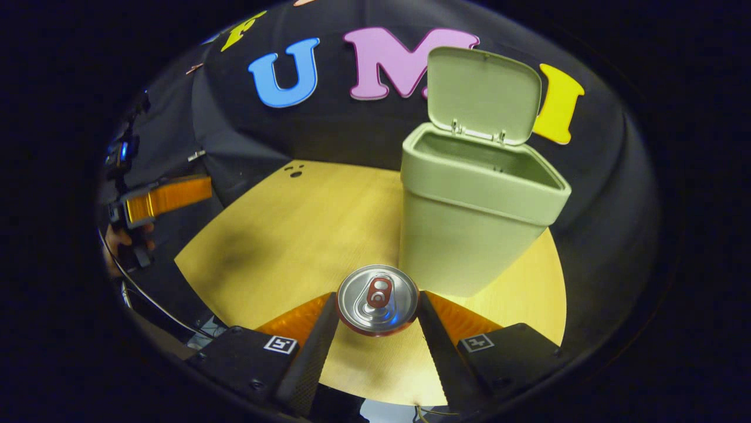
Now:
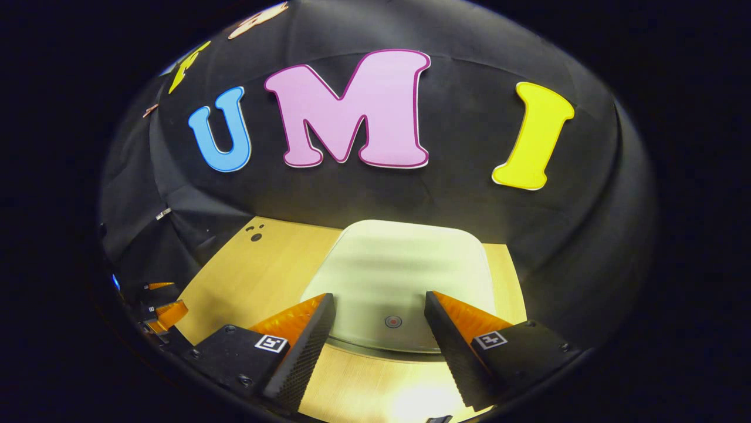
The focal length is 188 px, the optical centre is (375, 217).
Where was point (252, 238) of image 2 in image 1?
[291, 175]
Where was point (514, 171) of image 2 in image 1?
[545, 124]
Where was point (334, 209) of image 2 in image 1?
[384, 145]
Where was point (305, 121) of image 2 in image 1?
[378, 64]
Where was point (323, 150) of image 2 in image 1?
[390, 86]
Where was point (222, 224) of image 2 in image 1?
[257, 167]
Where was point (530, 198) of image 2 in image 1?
[559, 153]
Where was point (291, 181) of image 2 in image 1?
[349, 114]
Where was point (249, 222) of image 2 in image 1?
[287, 164]
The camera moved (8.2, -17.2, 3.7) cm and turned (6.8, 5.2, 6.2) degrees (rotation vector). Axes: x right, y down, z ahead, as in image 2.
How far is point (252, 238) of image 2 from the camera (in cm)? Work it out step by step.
In image 1: (291, 175)
Lens distortion: too large to triangulate
Depth by eye ≈ 68.5 cm
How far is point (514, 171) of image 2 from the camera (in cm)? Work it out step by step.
In image 1: (545, 124)
Lens distortion: too large to triangulate
Depth by eye ≈ 32.7 cm
